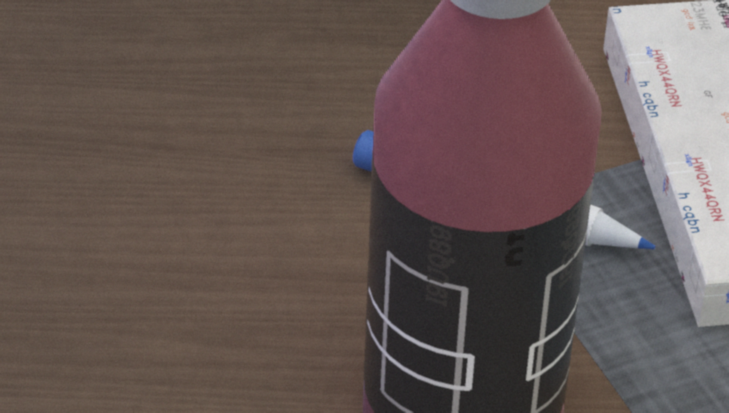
Q1. Is pixel (x=285, y=191) more in the foreground than pixel (x=403, y=137)? Reply YES or NO.
A1. NO

Q2. Pixel (x=215, y=232) — depth?
A2. About 76.2cm

Q3. Estimate the camera's range to pixel (x=619, y=145).
A3. About 80.0cm

